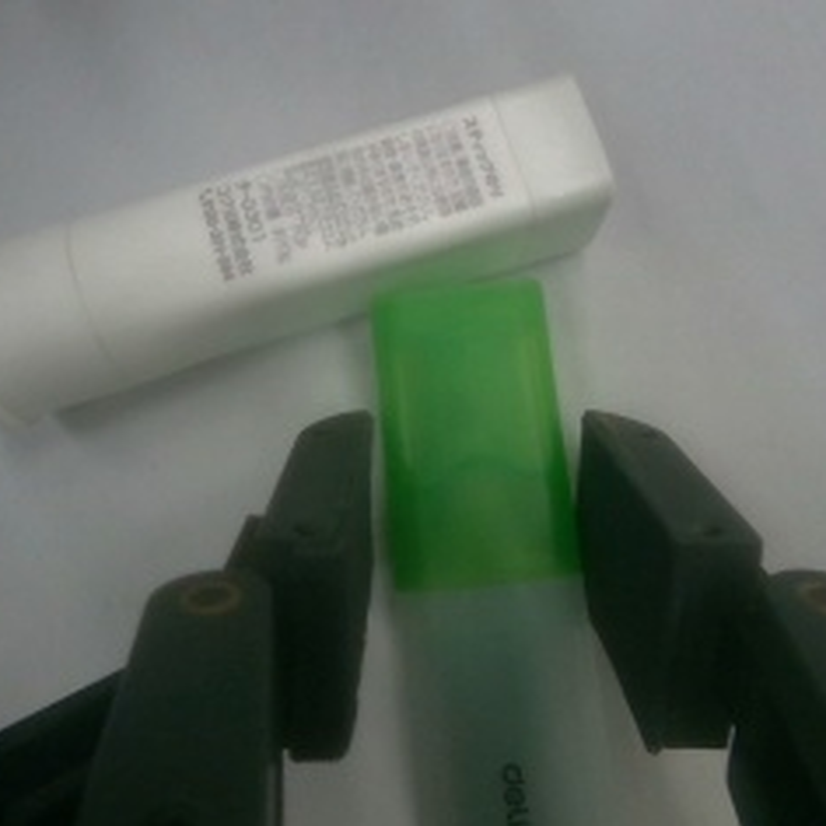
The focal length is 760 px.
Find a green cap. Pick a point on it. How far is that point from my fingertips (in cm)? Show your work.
Where the fingertips would meet: pixel (468, 464), depth: about 11.2 cm
Green cap: pixel (474, 439), depth: about 9.7 cm
Ahead = object depth - fingertip depth = 9.7 - 11.2 = -1.5 cm
Right of the fingertips: about 0.0 cm
Down from the fingertips: about -0.4 cm
Distance = sqrt(ahead^2 + right^2 + down^2) = sqrt((-1.5)^2 + 0.0^2 + (-0.4)^2) = 1.6 cm
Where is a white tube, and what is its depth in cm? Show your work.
Position in the image: (82, 306)
Opposite edges: (248, 171), (293, 330)
Size in pixels = sqrt((293 - 248)^2 + (330 - 171)^2) = 165 px
Real size: about 2.1 cm
Depth = focal length * real size / size in pixels = 760 * 2.1 / 165 = 9.7 cm
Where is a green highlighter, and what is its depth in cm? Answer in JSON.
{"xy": [484, 551], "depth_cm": 9.5}
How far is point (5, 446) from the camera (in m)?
0.116
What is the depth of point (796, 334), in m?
0.114
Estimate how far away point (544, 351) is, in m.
0.101
